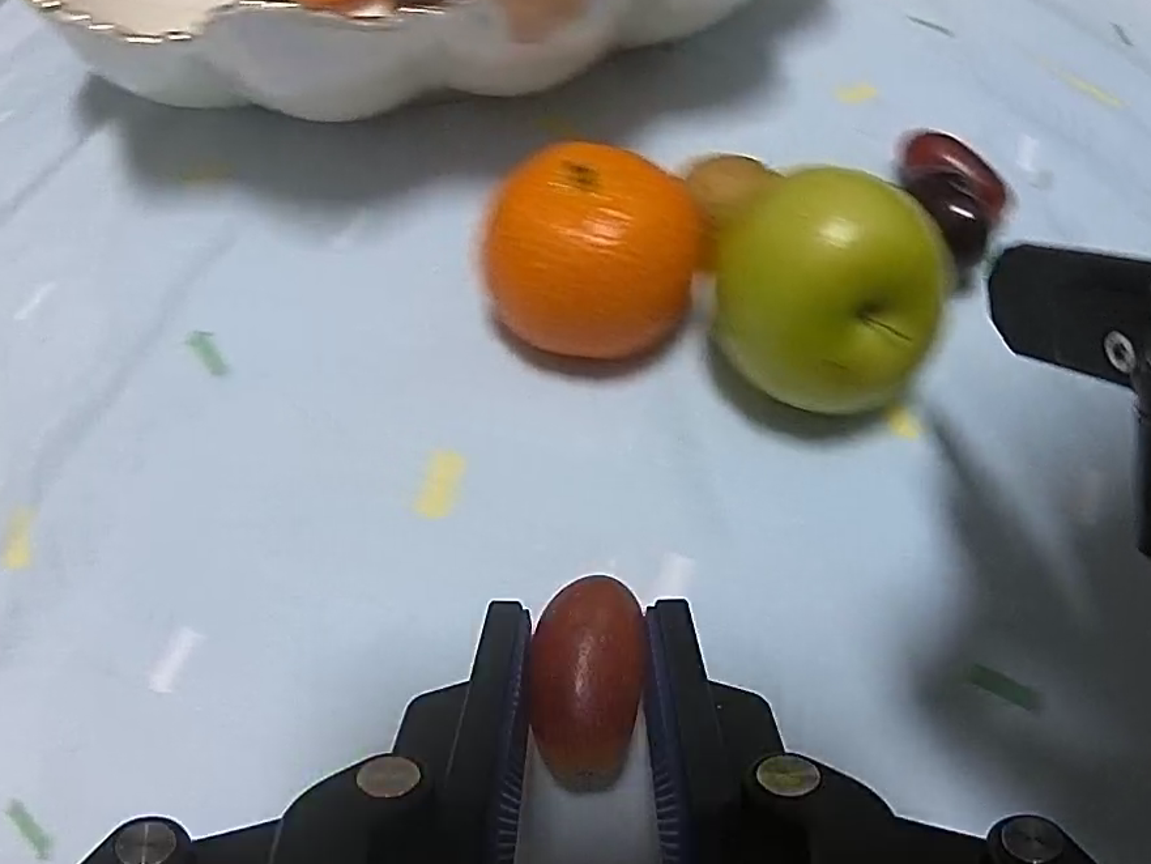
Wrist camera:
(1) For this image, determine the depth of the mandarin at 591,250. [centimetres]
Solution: 14.9 cm.
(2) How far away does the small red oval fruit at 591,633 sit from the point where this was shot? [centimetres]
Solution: 11.1 cm.
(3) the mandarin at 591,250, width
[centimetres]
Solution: 4.2 cm.
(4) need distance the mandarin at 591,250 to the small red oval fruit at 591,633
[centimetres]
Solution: 7.3 cm.
